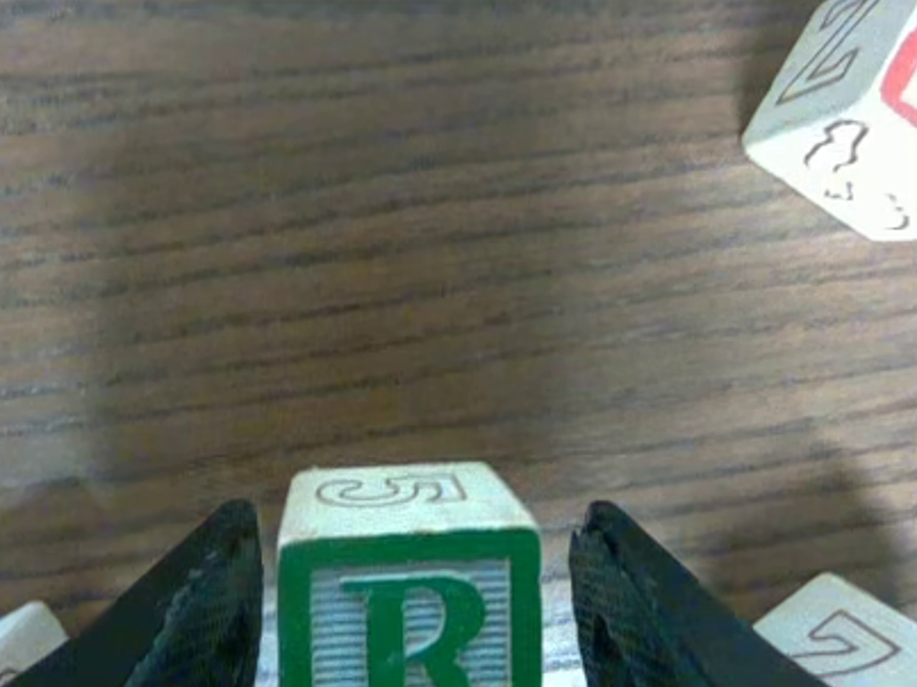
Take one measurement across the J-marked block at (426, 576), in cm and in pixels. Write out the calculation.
Actual span ≈ 2.7 cm
Endpoints: (278, 576), (538, 576)
Span in the image = 538 - 278 = 260 px
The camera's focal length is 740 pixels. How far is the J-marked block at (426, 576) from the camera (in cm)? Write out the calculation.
Depth = focal length * actual span / span in the image = 740 * 2.7 / 260 = 7.7 cm
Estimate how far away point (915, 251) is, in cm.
12.2
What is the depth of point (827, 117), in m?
0.098
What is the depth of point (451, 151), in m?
0.115
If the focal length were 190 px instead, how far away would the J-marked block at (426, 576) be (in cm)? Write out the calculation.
Depth = focal length * actual span / span in the image = 190 * 2.7 / 260 = 2.0 cm
